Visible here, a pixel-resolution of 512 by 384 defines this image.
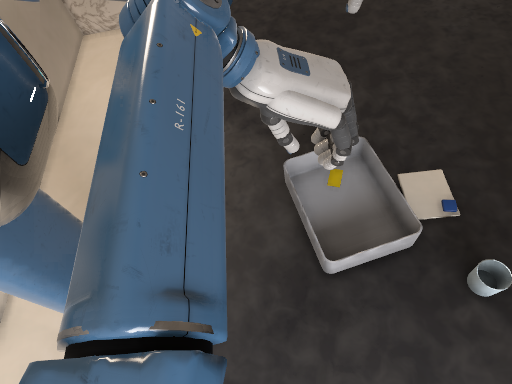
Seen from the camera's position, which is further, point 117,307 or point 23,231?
point 23,231

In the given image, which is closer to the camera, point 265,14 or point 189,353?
point 189,353

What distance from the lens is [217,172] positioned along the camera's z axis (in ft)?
0.74

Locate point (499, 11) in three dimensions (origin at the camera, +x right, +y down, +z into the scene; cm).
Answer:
(74.8, -55.4, 104.3)

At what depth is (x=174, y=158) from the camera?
202mm

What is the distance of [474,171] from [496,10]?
2.076 ft

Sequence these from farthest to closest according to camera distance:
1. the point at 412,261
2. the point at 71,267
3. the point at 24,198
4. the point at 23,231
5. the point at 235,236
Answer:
1. the point at 71,267
2. the point at 23,231
3. the point at 235,236
4. the point at 412,261
5. the point at 24,198

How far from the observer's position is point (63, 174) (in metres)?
1.99

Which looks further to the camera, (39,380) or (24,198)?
(24,198)

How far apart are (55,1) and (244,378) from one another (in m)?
2.85

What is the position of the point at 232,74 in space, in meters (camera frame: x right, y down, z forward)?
(-0.024, -0.121, 0.349)

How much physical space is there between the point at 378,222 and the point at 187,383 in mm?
659

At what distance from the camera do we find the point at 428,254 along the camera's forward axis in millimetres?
687

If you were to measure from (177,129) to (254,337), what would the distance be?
1.774 feet

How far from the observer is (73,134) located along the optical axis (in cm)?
215.5

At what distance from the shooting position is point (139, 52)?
0.788ft

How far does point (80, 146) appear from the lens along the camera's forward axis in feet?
6.86

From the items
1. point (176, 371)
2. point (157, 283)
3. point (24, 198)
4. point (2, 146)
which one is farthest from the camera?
point (24, 198)

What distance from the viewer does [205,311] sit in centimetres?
17.1

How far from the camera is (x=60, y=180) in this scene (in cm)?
196.7

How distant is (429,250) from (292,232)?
0.28m

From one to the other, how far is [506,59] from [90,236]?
1149 mm

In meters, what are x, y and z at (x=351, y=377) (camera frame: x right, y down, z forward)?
(0.167, 0.324, 0.594)
